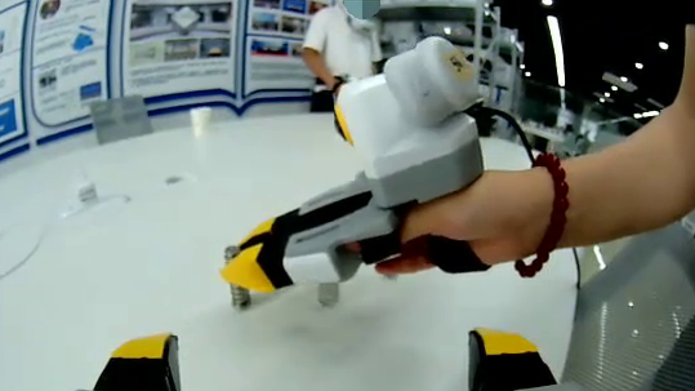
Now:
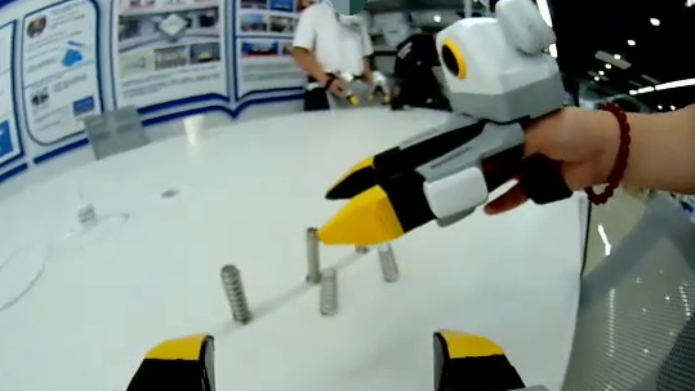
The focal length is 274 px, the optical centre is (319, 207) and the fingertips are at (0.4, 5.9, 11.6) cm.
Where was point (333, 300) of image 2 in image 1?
[333, 291]
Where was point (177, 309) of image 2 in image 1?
[173, 291]
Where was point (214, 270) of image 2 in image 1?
[217, 251]
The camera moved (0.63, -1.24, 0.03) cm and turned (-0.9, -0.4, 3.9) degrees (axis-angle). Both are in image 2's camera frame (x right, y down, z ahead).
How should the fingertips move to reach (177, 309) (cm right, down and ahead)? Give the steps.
Match in image 1: (173, 291)
Lens distortion: too large to triangulate
Estimated depth: about 22.4 cm
Right of the camera: about -13.6 cm
Down from the camera: about 9.7 cm
Offset = (right, down, depth) - fingertips = (-13.6, 9.7, 22.4) - (0.4, 5.9, 11.6) = (-14.0, 3.8, 10.8) cm
Between the fingers? no
